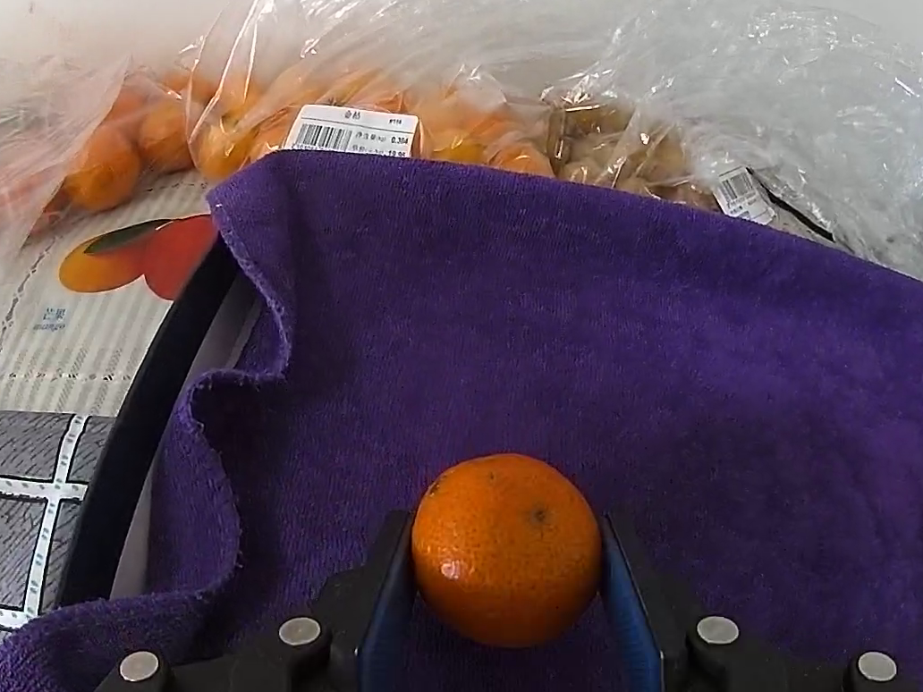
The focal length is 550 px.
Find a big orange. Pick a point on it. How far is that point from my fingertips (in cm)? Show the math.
Where the fingertips would meet: pixel (507, 530), depth ~ 13.1 cm
Big orange: pixel (503, 534), depth ~ 9.8 cm
Forward = object depth - fingertip depth = 9.8 - 13.1 = -3.3 cm
Right of the fingertips ~ -0.1 cm
Down from the fingertips ~ -0.8 cm
Distance = sqrt(forward**2 + right**2 + down**2) = sqrt((-3.3)**2 + (-0.1)**2 + (-0.8)**2) = 3.4 cm
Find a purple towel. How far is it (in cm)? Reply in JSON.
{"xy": [772, 397], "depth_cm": 18.6}
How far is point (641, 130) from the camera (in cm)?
22.2
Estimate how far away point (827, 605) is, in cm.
13.7
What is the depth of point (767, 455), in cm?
16.9
